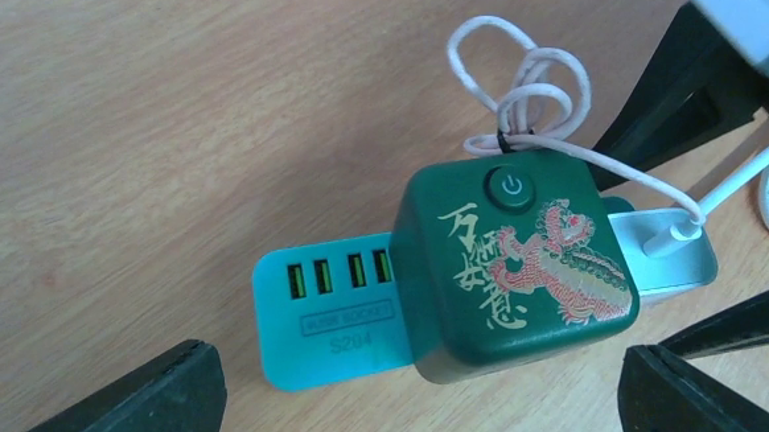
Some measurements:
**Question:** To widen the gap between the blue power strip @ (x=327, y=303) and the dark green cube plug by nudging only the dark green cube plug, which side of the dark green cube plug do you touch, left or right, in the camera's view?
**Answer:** Left.

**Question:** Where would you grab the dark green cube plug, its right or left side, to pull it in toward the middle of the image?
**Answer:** Left.

